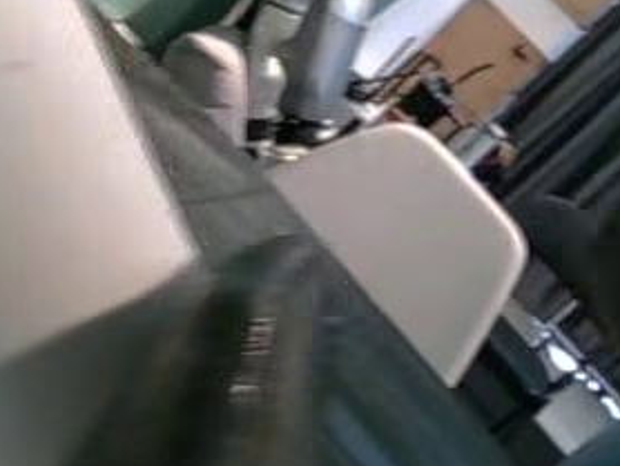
Q1. i need the depth for the point at (52, 121)
A1. approximately 0.083 metres

Q2. Is it more than 0.036 metres from the camera to the point at (190, 395)?
A2. yep

Q3. I want to know how far the point at (92, 297) is from the camera.
A3. approximately 0.086 metres

Q4. In the actual world, the point at (65, 409) is how far from the point at (221, 440)?
A4. approximately 0.024 metres

Q5. The point at (65, 409) is how far from the camera?
A5. approximately 0.086 metres

